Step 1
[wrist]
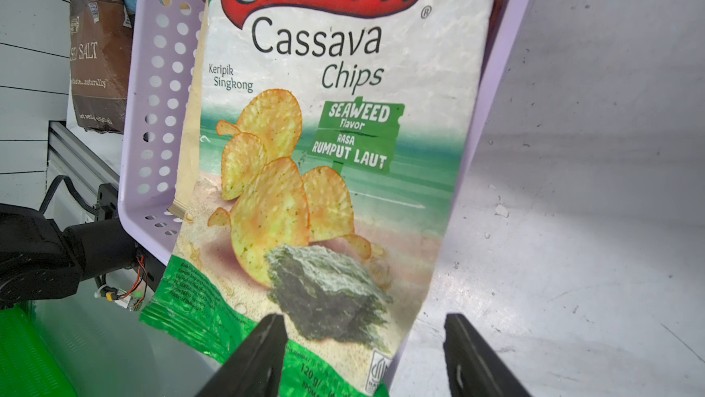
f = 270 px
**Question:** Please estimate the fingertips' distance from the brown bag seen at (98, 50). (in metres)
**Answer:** 0.434 meters

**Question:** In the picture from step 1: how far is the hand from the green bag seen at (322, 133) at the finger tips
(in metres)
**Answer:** 0.092 meters

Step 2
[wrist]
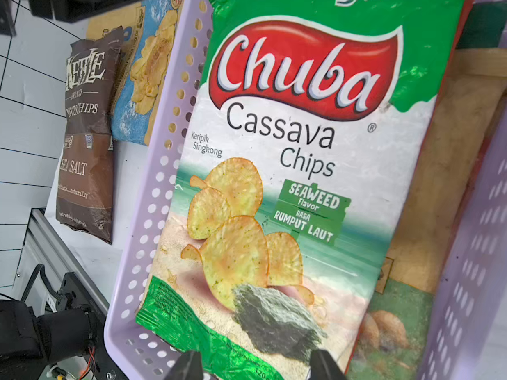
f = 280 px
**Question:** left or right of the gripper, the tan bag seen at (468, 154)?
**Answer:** right

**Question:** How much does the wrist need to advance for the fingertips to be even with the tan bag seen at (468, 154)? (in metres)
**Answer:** 0.101 meters

